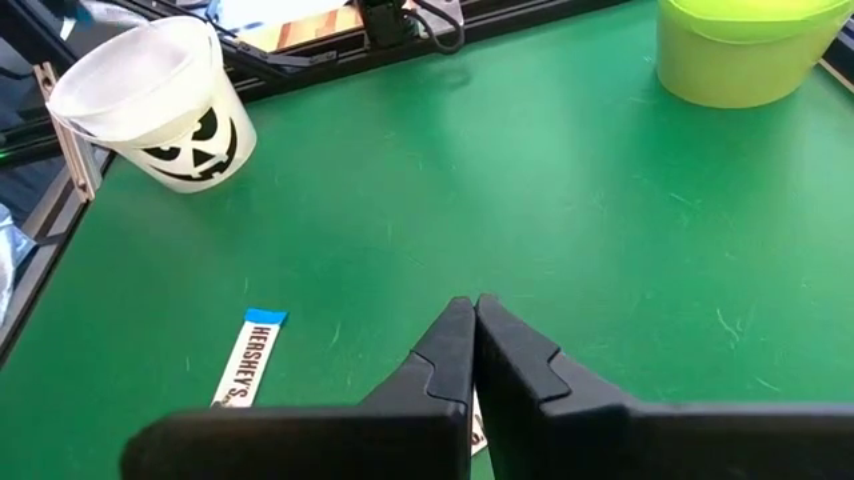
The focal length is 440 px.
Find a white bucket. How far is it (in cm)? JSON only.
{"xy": [174, 122], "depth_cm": 37.0}
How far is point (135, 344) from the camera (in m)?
0.34
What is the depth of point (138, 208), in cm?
44.8
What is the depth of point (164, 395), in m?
0.31
